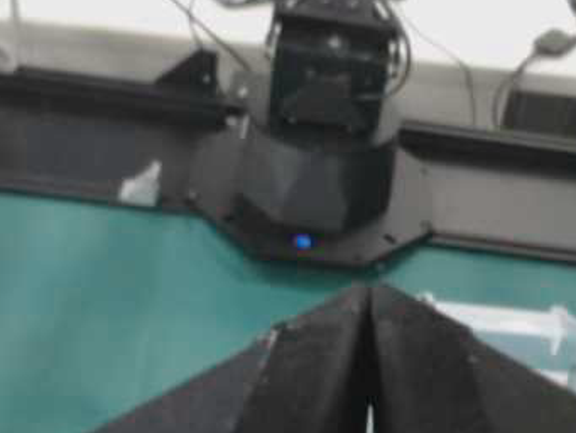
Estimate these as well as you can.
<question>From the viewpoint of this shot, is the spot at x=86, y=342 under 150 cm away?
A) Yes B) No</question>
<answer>A</answer>
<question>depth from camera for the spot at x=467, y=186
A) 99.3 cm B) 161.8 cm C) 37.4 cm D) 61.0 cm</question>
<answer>A</answer>
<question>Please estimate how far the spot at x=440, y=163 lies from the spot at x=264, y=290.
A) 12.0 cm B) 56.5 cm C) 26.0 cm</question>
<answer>C</answer>
